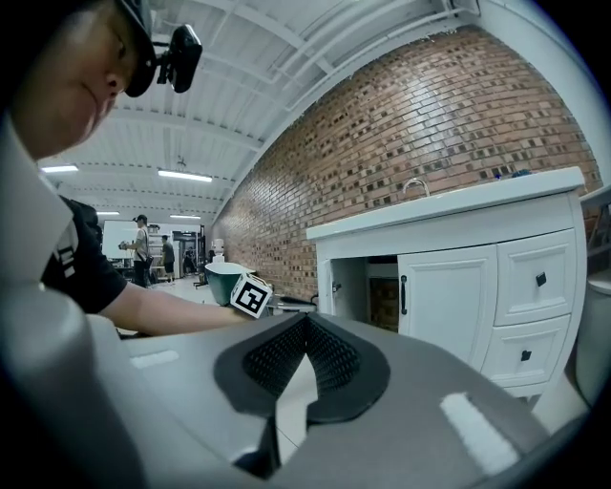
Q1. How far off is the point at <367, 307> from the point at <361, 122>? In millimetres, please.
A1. About 1412 millimetres.

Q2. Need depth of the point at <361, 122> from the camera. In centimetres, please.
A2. About 93.0 centimetres.

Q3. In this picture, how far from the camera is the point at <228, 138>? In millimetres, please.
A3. About 1956 millimetres.

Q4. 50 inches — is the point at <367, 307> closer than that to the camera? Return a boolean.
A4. True

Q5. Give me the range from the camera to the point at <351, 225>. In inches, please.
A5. About 18.8 inches.

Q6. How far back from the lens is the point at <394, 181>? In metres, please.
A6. About 0.796 metres.

